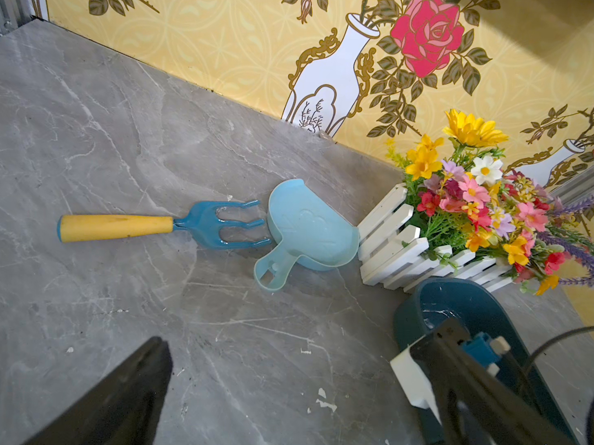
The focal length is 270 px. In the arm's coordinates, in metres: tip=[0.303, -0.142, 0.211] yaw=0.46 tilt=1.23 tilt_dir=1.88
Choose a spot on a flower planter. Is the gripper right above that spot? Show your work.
Flower planter: pixel (395, 266)
Going straight down, the gripper lands at: (203, 419)
Gap right in the image ≈ 0.197 m
Gap up in the image ≈ 0.148 m
Image right, in the arm's axes = (cos(yaw), sin(yaw)) = (cos(0.46), sin(0.46)) = (0.896, 0.444)
Image up, in the arm's axes = (-sin(yaw), cos(yaw)) = (-0.444, 0.896)
Move = gap right * image right + gap up * image up = 0.197 * (0.896, 0.444) + 0.148 * (-0.444, 0.896) = (0.111, 0.220) m
New position = tip + move = (0.303, -0.142) + (0.111, 0.220) = (0.414, 0.078) m
Distance to move = sqrt(0.111^2 + 0.220^2) = 0.246 m
Lined up (within 0.02 m)? 0.246 >= 0.02, so no
